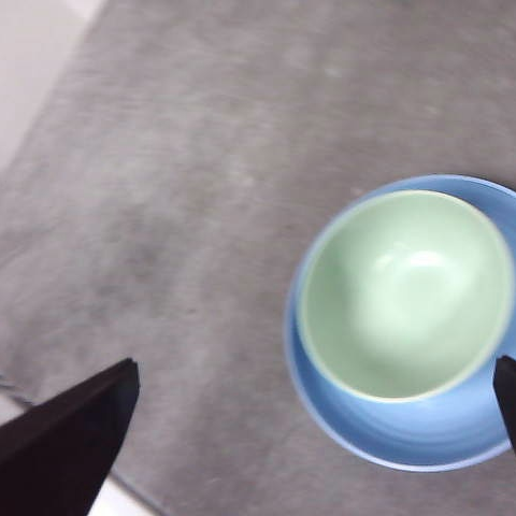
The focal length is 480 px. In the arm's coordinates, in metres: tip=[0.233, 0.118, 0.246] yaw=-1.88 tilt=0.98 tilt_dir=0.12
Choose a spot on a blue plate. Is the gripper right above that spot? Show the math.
Blue plate: at (449, 430)
Going straight down, the gripper lands at: (499, 453)
Gap right in the picture ≈ -0.030 m
Gap up in the picture ≈ 0.016 m
Picture right, in the arm's axes = (cos(yaw), sin(yaw)) = (cos(-1.88), sin(-1.88)) = (-0.304, -0.953)
Picture up, in the arm's axes = (-sin(yaw), cos(yaw)) = (0.953, -0.304)
Move = gap right × picture right + gap up × picture up = -0.030 × (-0.304, -0.953) + 0.016 × (0.953, -0.304) = (0.024, 0.024) m
New position = tip + move = (0.233, 0.118) + (0.024, 0.024) = (0.257, 0.142) m
Distance to move = √(0.024² + 0.024²) = 0.034 m
Lined up (within 0.02 m)? 0.034 ≥ 0.02, so no
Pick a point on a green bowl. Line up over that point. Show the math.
Green bowl: at (406, 287)
Going straight down, the gripper lands at: (499, 453)
Gap right in the picture ≈ -0.049 m
Gap up in the picture ≈ 0.119 m
Picture right, in the arm's axes = (cos(yaw), sin(yaw)) = (cos(-1.88), sin(-1.88)) = (-0.304, -0.953)
Picture up, in the arm's axes = (-sin(yaw), cos(yaw)) = (0.953, -0.304)
Move = gap right × picture right + gap up × picture up = -0.049 × (-0.304, -0.953) + 0.119 × (0.953, -0.304) = (0.128, 0.011) m
New position = tip + move = (0.233, 0.118) + (0.128, 0.011) = (0.361, 0.129) m
Distance to move = √(0.128² + 0.011²) = 0.128 m
Lined up to begin with (within 0.02 m)? 0.128 ≥ 0.02, so no
